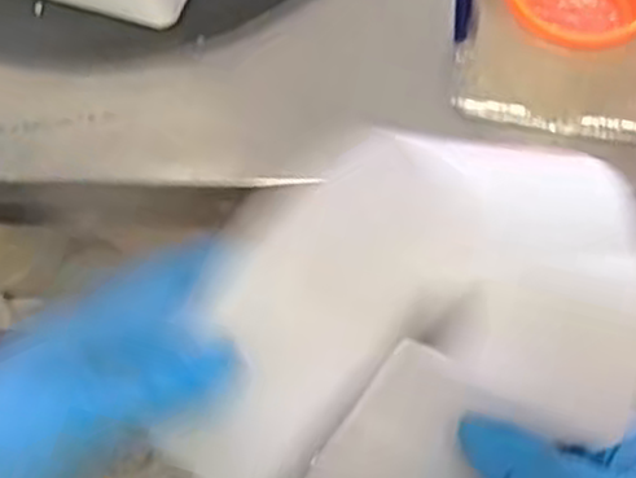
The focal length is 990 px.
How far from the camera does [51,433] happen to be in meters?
0.326

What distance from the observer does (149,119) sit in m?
0.532

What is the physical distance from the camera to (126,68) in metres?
0.535

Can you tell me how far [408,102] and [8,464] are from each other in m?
0.295

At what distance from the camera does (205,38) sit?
0.543 meters

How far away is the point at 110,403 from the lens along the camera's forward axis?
1.088 ft

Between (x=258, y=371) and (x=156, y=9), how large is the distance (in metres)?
0.258

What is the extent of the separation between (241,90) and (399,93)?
0.286 ft

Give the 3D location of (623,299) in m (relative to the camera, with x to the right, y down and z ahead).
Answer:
(0.080, 0.016, 0.257)

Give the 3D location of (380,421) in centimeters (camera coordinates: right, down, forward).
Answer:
(2.2, 6.3, 34.7)

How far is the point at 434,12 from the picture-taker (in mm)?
536

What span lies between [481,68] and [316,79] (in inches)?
3.58

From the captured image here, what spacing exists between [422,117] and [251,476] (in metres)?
0.263

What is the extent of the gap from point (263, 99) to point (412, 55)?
8.6cm

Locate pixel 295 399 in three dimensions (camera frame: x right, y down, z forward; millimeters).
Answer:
(-7, 50, 317)

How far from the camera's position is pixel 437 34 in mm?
532

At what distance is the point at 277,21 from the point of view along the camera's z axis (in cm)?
55.0

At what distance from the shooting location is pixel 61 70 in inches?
21.28
